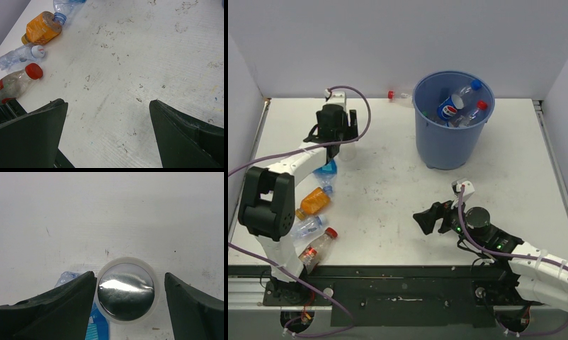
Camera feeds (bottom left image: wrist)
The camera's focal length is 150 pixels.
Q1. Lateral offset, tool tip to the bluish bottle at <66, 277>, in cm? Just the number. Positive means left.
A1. 10

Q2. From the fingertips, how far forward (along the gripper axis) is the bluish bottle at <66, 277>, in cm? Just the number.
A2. 4

